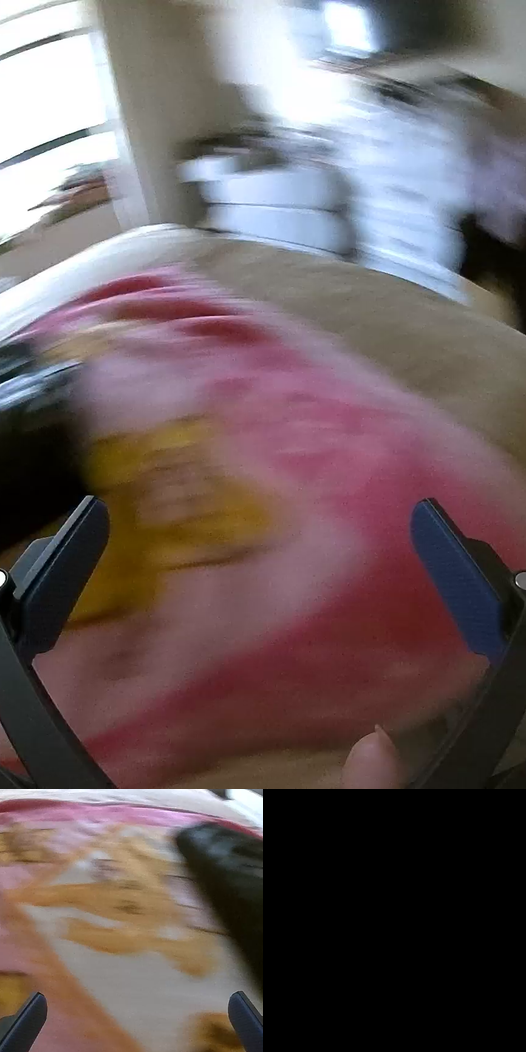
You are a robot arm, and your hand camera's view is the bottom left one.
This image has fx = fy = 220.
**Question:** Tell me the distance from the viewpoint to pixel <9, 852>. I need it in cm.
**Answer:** 36.4 centimetres

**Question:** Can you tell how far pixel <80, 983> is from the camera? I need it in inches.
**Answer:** 8.0 inches

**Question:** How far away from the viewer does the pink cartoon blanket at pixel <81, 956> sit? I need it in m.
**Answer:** 0.226 metres

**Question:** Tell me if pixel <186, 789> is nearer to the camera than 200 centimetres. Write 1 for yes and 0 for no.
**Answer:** 1

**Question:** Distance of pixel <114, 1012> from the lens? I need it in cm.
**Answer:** 18.7 centimetres

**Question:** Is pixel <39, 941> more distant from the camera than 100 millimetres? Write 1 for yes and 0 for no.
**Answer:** 1

